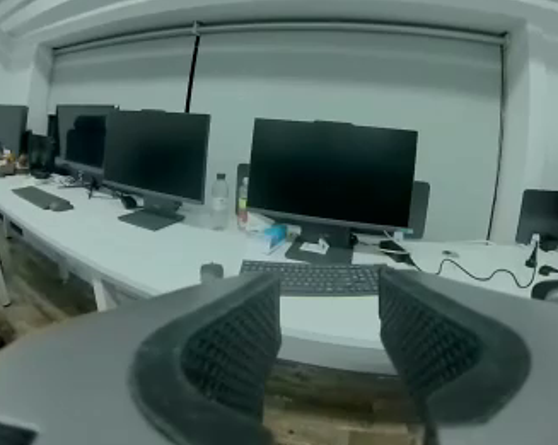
1. The point at (326, 203) nearer to the lens than the point at (338, 335)?
No
2. How far from the camera would you say the keyboard near (316, 273) is, in mm?
708
3. depth of the point at (335, 283)
[mm]
665
4. what is distance between the keyboard near (316, 273) and the point at (246, 99)
[mm]
1011
5. I'd like to know which is nearer the camera: the point at (388, 341) or the point at (219, 357).
point at (219, 357)
6. Tell me if the point at (374, 123) is nearer to the camera than 2700 mm.
Yes
7. What's the distance from my viewpoint to the point at (246, 99), in mm?
1275
8. How far is the point at (219, 357) from the point at (338, 335), in mm?
484
